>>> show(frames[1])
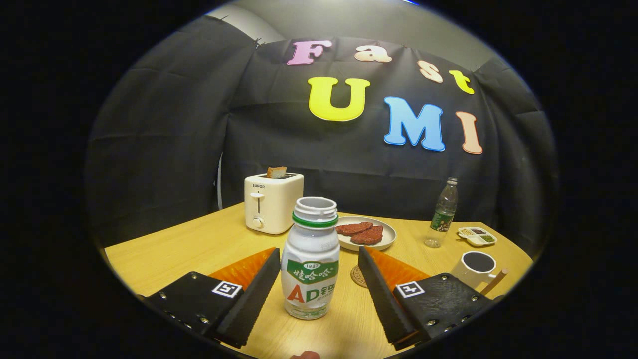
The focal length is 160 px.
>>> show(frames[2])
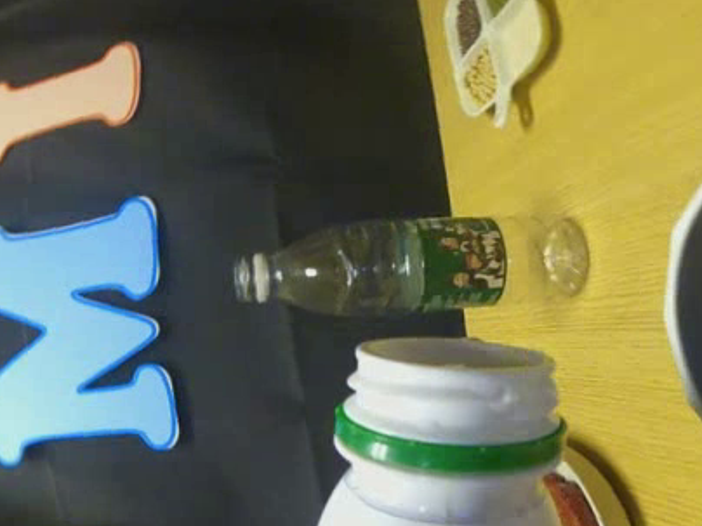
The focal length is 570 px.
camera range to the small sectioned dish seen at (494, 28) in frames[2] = 43.6 cm
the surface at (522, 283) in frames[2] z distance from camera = 34.1 cm
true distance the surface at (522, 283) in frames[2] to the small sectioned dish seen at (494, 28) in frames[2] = 26.4 cm
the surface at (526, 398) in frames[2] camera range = 8.5 cm
